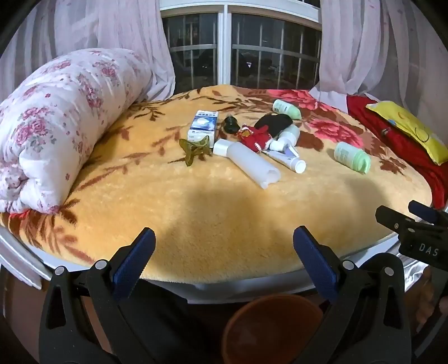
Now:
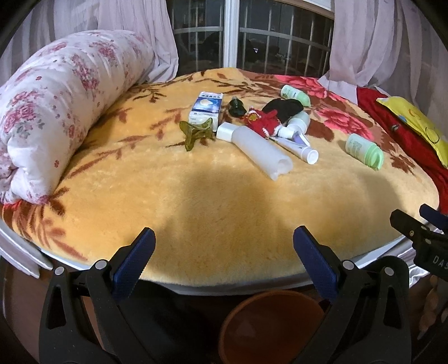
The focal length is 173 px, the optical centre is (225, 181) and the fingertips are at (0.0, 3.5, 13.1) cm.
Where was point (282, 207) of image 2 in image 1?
[272, 213]
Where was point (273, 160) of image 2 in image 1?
[263, 172]
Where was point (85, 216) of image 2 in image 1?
[97, 223]
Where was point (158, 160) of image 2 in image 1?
[162, 174]
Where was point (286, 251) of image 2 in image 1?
[278, 250]
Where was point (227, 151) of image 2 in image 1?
[223, 165]
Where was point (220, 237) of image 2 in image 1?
[219, 239]
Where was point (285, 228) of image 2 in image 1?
[275, 230]
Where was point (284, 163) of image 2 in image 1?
[272, 173]
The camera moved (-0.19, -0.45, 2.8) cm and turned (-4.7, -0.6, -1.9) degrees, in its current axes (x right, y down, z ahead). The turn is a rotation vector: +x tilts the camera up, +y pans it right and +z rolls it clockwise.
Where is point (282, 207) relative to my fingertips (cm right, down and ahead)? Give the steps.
Same point in image 1: (272, 213)
Lens distortion: small
With the camera's turn undone = (272, 213) rotated by (4.7, 0.6, 1.9) degrees = (273, 200)
Parallax in x = 273 - 282 = -9 px, too small to triangulate
Estimated depth ≈ 16.4 cm
Right of the camera ≈ 5.6 cm
Down from the camera ≈ 2.6 cm
Offset = (right, down, depth) - fingertips = (5.6, 2.6, 16.4) - (0.0, 3.5, 13.1) = (5.6, -0.9, 3.3) cm
Would closing now pinch that exact spot? no
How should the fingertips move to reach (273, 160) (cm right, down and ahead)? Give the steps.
Same point in image 1: (263, 172)
Lens distortion: small
With the camera's turn undone = (263, 172) rotated by (4.7, 0.6, 1.9) degrees = (266, 159)
Parallax in x = 266 - 273 = -7 px, too small to triangulate
Estimated depth ≈ 18.3 cm
Right of the camera = (x - centre x) × depth / focal length = (273 - 225) × 18.3 / 173 = 5.1 cm
Down from the camera = (y - centre y) × depth / focal length = (160 - 181) × 18.3 / 173 = -2.2 cm
Offset = (right, down, depth) - fingertips = (5.1, -2.2, 18.3) - (0.0, 3.5, 13.1) = (5.1, -5.7, 5.2) cm
Would closing now pinch that exact spot? no
